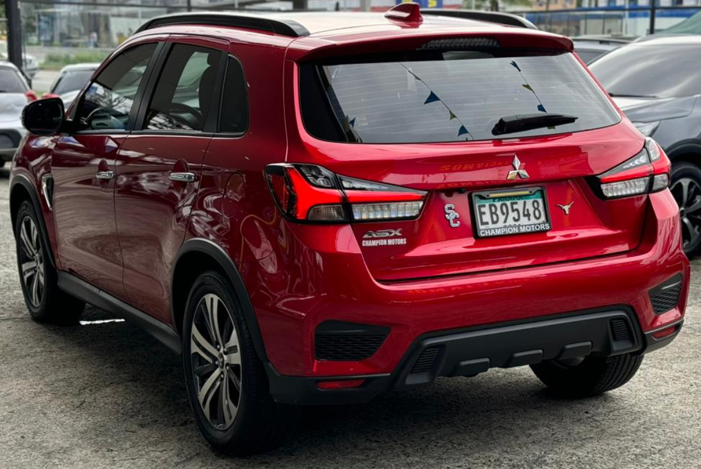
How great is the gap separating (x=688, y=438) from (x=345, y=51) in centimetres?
212

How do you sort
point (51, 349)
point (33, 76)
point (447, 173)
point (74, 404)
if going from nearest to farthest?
point (447, 173), point (74, 404), point (51, 349), point (33, 76)

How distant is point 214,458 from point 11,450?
842 millimetres

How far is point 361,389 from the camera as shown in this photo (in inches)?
161

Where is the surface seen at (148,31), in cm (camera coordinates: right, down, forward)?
(-99, -100, 566)

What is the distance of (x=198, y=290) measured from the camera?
15.0 ft

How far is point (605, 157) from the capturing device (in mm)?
4436

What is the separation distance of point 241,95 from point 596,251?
1500 mm

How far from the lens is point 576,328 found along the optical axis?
4.28m

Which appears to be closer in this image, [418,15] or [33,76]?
[418,15]

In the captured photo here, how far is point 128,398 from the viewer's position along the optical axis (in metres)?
5.37

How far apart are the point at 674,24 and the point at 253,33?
844 inches

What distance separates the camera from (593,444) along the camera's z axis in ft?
15.3

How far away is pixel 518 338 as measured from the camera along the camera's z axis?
164 inches

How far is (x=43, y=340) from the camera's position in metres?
6.50

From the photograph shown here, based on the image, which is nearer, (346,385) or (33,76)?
(346,385)

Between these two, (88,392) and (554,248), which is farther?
(88,392)

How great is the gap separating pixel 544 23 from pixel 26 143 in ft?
73.9

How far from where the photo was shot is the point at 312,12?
5.53 metres

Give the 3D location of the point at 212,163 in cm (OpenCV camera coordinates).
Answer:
(-54, -27, 448)

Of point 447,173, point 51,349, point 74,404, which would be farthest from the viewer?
point 51,349

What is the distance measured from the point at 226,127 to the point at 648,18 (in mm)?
20624

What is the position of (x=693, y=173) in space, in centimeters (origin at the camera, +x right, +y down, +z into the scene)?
(268, -48, 898)
